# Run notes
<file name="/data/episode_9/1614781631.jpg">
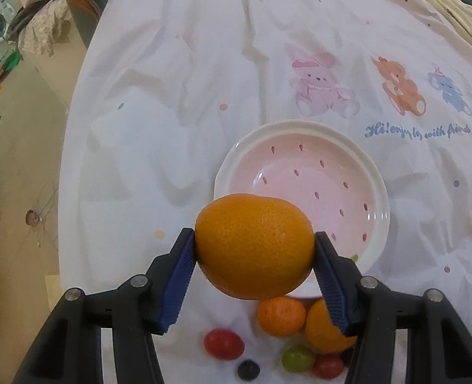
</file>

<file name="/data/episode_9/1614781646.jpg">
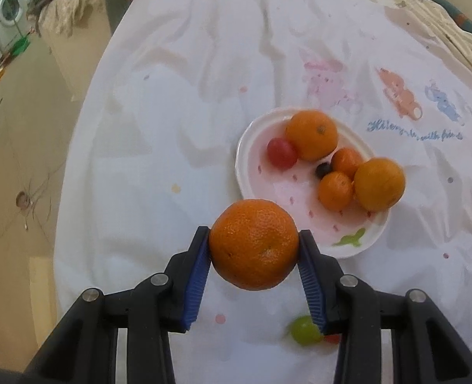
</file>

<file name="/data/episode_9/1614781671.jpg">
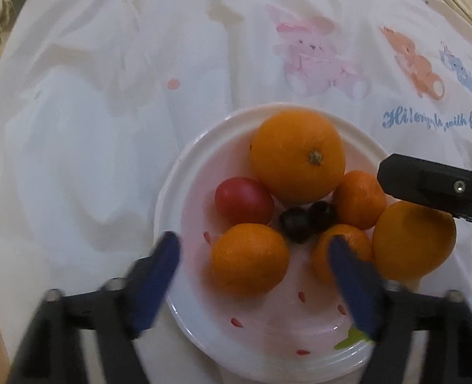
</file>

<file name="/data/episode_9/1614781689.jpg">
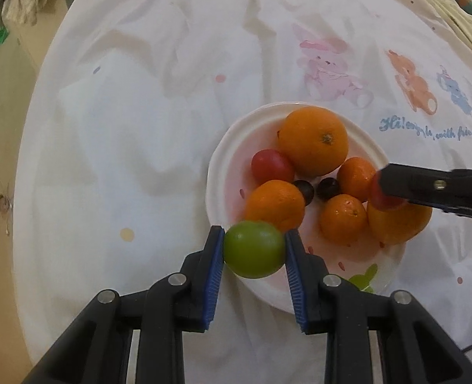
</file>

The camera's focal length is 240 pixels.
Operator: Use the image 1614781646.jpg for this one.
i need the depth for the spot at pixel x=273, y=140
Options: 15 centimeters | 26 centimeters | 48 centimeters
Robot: 26 centimeters
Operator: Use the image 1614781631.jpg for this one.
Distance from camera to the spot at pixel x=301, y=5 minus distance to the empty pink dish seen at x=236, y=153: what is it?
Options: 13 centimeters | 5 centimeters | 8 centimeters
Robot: 13 centimeters
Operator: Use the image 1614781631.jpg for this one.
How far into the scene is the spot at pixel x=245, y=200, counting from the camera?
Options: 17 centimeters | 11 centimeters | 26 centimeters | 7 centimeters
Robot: 11 centimeters
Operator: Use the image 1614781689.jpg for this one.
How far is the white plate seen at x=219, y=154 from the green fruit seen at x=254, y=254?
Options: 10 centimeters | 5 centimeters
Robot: 10 centimeters
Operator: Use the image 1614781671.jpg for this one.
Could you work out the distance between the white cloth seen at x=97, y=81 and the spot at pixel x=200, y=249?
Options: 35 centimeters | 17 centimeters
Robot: 17 centimeters
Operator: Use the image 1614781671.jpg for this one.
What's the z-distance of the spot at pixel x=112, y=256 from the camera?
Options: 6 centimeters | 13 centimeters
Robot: 13 centimeters
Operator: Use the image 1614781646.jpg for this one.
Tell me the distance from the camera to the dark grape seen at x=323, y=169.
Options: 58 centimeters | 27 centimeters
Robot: 27 centimeters
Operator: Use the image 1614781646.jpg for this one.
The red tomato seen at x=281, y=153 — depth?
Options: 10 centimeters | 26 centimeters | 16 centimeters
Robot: 26 centimeters
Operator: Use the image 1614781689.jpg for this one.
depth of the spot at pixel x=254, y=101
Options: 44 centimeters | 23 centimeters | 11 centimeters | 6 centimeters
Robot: 23 centimeters
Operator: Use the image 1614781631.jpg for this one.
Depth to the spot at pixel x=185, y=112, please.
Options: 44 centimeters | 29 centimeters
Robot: 29 centimeters
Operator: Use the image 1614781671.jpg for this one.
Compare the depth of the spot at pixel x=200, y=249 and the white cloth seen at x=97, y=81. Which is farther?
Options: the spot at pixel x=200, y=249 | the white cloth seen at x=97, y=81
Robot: the white cloth seen at x=97, y=81
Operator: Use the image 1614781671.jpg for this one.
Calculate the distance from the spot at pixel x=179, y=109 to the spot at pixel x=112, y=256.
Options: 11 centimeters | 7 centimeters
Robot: 11 centimeters
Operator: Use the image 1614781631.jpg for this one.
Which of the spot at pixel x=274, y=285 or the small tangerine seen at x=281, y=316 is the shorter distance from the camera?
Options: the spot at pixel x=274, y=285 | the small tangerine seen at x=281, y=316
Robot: the spot at pixel x=274, y=285
